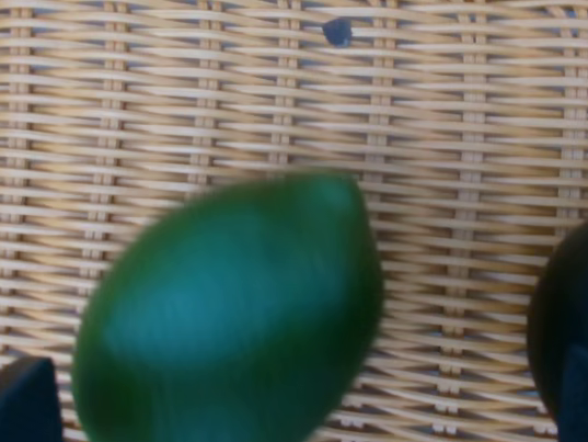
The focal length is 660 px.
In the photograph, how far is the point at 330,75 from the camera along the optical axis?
17.5 centimetres

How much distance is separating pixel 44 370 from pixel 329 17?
113mm

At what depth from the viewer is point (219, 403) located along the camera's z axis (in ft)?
0.41

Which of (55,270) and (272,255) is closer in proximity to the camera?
(272,255)

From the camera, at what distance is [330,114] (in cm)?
17.5

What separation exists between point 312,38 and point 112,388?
0.10m

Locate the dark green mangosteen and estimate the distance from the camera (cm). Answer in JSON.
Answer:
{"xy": [587, 312], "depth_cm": 13.2}

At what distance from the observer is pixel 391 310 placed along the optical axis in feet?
0.58

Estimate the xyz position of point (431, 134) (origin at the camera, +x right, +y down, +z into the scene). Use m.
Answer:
(0.036, -0.023, 0.174)

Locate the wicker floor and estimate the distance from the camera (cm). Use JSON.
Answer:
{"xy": [267, 70], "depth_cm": 17.5}

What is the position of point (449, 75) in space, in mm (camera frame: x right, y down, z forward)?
(41, -38, 173)

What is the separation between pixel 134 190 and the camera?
0.18m

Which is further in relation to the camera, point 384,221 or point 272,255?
point 384,221

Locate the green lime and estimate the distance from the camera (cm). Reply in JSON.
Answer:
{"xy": [229, 323], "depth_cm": 12.5}

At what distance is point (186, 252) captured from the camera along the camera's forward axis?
13.1cm

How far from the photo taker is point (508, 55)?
0.566 ft

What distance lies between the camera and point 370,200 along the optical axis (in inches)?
6.91

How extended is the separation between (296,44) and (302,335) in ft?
0.27

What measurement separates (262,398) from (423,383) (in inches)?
2.56
